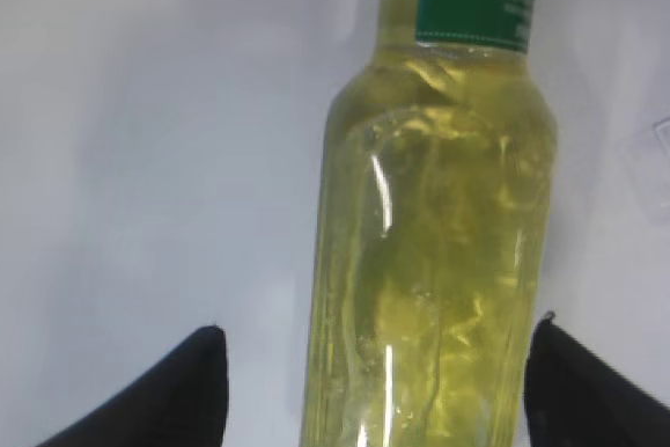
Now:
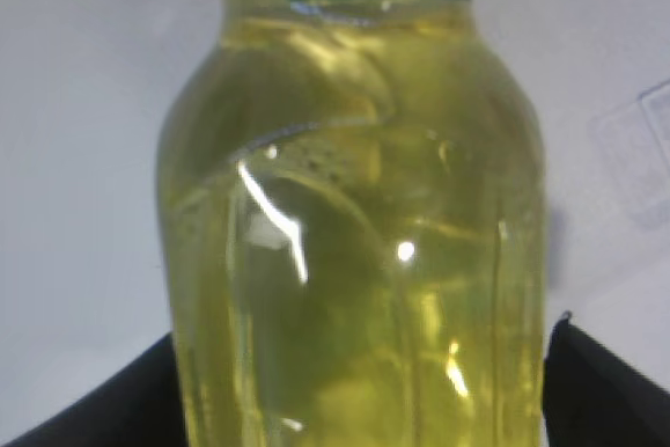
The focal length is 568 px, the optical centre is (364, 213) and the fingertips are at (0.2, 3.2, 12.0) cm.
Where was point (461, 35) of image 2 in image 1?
[515, 73]
